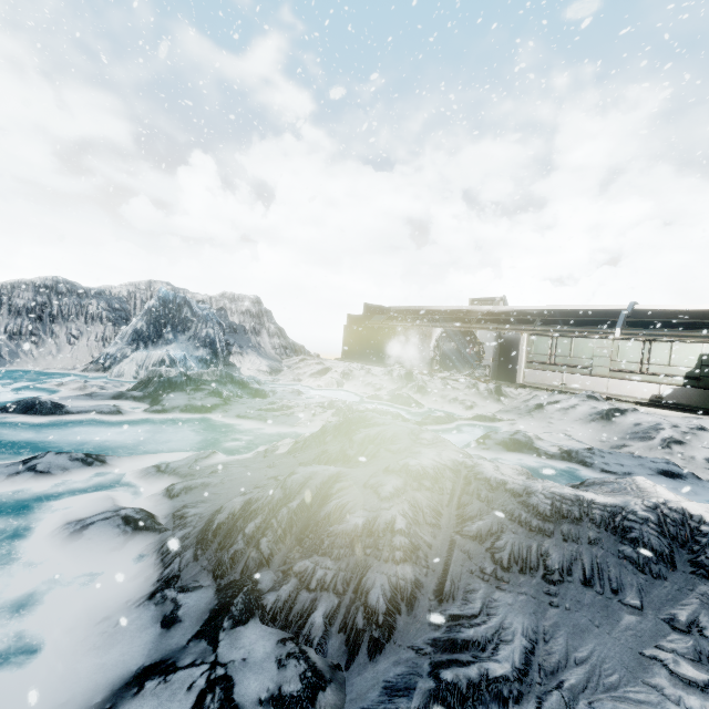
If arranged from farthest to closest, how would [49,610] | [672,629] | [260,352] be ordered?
[260,352] > [49,610] > [672,629]

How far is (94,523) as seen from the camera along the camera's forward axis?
16.1 feet

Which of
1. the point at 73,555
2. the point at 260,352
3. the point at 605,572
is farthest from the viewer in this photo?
the point at 260,352

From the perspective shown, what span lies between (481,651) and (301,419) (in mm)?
9305

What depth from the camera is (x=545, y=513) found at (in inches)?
141

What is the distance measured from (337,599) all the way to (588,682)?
1879 millimetres

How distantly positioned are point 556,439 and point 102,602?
12189 mm

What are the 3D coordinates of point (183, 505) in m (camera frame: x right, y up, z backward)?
(-2.66, -2.35, -5.51)

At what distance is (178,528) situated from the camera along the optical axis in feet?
15.6

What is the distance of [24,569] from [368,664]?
4401mm

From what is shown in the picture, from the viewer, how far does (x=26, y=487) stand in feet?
19.8

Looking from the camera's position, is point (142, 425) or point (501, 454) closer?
point (501, 454)

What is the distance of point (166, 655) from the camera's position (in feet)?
9.78

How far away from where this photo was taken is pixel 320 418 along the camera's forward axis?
11.6m

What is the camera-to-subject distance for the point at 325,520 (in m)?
3.84

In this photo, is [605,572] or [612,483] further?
[612,483]

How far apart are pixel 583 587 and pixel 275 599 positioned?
2.65m

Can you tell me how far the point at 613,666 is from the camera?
241 cm

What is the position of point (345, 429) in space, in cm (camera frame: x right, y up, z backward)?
(-18, -142, -672)

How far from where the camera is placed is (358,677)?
8.80ft

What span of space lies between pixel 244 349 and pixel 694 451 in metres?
23.0

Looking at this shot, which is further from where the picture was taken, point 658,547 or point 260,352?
point 260,352

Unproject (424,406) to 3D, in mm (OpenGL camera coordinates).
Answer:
(3215, -2355, -16203)
